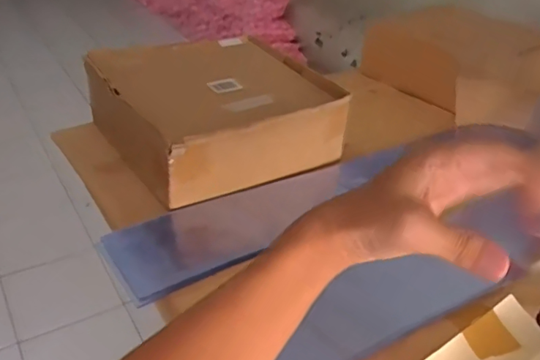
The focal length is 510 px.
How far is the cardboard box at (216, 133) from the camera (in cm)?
70.0
